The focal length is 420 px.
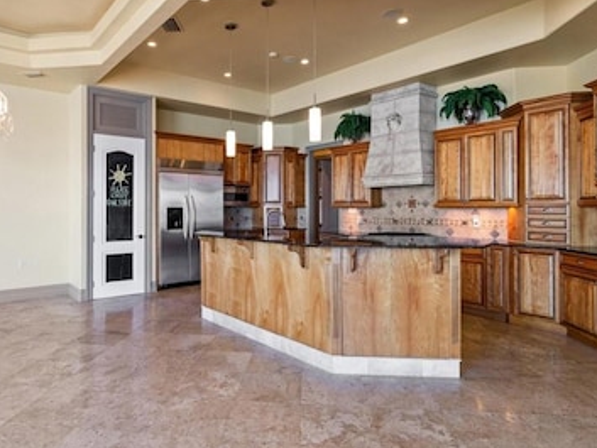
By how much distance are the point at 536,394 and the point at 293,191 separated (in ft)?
17.8

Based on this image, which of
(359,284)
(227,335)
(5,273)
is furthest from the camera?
(5,273)

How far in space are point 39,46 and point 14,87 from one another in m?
1.03

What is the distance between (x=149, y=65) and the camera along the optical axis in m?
5.84

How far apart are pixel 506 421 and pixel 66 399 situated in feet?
9.30

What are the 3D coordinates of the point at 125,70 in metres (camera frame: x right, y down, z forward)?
(-2.55, -2.26, 5.72)

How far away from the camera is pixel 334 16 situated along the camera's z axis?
4506mm

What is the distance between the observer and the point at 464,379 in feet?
11.4

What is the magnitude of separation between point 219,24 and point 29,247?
4026 mm

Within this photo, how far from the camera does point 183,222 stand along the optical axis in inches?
259

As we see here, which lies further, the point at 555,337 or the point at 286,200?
the point at 286,200

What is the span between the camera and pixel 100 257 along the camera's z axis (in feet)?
18.6

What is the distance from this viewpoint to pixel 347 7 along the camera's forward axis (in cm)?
431

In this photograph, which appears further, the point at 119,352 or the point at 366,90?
the point at 366,90

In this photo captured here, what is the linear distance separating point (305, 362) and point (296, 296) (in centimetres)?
55

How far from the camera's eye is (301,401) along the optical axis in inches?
117

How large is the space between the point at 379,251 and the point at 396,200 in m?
3.26

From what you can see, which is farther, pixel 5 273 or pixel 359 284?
pixel 5 273

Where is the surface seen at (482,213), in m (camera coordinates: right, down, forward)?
(2.31, -0.16, 5.69)

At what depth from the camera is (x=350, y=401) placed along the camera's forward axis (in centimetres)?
301

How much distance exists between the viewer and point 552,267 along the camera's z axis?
479 centimetres

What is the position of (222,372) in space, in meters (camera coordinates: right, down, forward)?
(-0.64, 1.16, 3.37)

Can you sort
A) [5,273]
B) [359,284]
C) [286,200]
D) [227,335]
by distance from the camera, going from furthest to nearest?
[286,200], [5,273], [227,335], [359,284]
